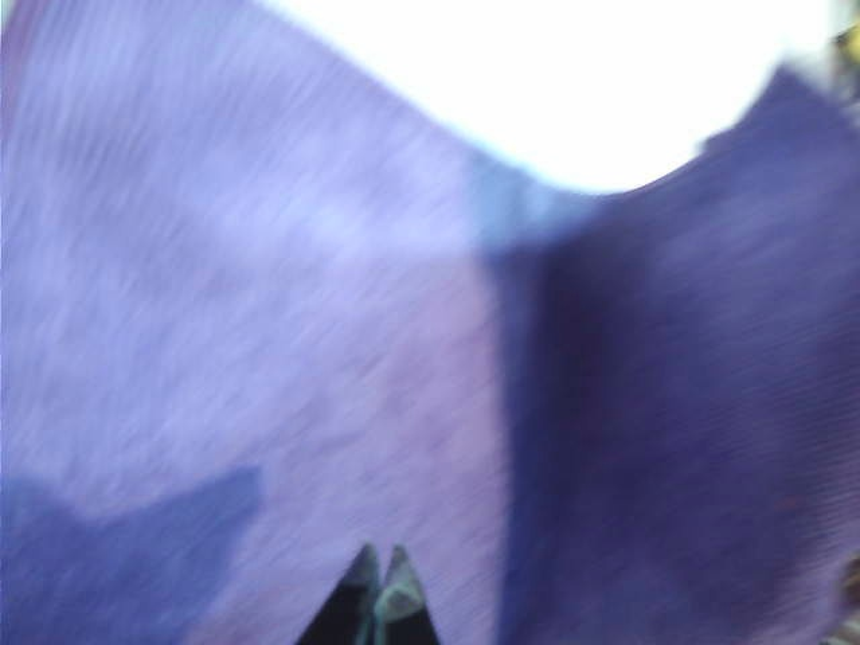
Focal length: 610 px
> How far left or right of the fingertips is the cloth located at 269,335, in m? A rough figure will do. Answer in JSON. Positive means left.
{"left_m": 0.03}
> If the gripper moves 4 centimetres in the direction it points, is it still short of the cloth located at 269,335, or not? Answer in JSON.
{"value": true}
